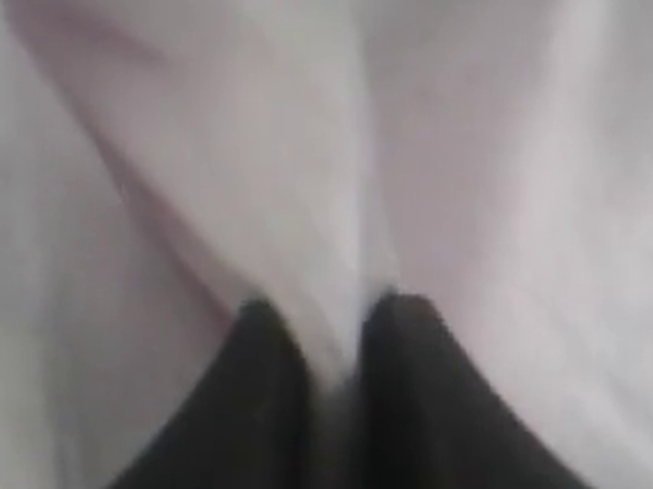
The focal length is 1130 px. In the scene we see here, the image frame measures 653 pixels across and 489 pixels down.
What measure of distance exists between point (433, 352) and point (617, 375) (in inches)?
3.93

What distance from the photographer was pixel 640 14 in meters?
0.211

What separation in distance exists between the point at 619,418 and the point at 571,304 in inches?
0.86

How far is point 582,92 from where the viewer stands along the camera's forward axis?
0.208 meters

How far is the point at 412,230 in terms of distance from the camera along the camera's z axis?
20.3 centimetres

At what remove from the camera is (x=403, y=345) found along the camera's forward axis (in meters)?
0.117

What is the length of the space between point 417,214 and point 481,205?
0.040 feet

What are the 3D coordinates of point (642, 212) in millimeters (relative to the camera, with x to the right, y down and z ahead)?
(58, -6, 209)

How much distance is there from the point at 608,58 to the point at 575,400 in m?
0.063

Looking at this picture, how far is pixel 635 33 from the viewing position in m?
0.210

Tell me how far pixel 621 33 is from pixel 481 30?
0.088 feet

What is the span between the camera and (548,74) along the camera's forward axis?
20.8cm

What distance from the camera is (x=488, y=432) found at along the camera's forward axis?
0.098 meters

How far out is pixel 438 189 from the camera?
0.204 meters

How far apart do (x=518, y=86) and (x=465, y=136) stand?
14mm

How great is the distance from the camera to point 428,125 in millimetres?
205

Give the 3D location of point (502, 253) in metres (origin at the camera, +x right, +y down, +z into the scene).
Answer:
(0.032, 0.002, 0.205)

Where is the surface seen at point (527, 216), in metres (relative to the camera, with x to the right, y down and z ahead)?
(0.037, -0.005, 0.207)
